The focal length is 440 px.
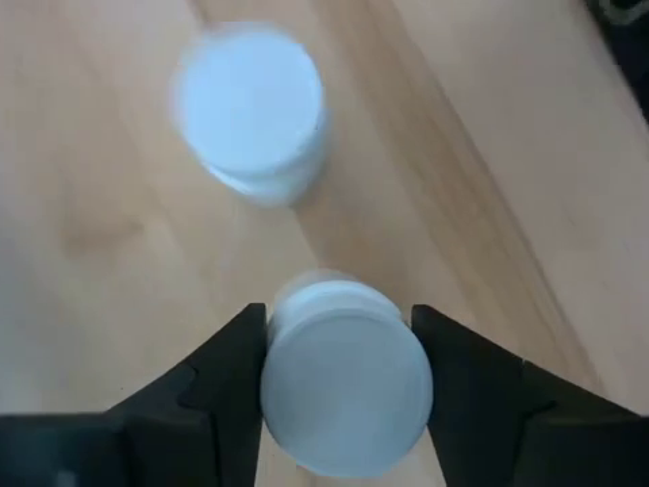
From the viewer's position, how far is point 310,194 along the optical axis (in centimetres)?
18.2

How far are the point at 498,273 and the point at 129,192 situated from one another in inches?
6.20

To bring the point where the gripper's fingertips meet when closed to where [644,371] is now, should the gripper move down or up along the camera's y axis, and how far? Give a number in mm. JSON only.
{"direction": "down", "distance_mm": 35}

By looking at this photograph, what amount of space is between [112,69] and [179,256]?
0.082 m

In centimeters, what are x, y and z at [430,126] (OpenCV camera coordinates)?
(4.4, -4.9, 18.6)

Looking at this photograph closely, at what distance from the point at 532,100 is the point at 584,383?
12.3 cm

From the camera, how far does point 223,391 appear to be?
64 mm

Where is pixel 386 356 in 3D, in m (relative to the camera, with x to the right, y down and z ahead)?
(0.013, 0.024, 0.094)

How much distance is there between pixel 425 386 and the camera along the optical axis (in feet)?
0.309

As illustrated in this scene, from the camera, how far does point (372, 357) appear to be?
94 millimetres

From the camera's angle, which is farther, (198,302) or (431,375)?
(198,302)

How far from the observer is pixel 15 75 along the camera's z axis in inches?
6.76

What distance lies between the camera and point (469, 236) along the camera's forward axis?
18.8cm

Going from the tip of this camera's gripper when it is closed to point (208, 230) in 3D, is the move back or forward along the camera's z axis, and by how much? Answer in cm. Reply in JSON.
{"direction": "forward", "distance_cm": 6.8}

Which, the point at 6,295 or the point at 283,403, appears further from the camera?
the point at 6,295

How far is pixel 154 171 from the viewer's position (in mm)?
176

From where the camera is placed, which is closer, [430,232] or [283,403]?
[283,403]

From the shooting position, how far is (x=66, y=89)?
17.4 cm

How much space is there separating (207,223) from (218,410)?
4.95 inches

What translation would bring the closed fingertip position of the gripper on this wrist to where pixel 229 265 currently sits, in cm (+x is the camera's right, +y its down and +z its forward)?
(-4.3, -1.1, 6.9)

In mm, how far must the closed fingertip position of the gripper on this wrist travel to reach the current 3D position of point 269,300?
75

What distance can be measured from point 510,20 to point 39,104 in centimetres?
20.0

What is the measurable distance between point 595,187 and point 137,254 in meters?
0.195

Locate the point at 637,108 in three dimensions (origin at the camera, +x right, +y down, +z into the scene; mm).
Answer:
(134, -58, 194)

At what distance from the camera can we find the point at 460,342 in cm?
8.4
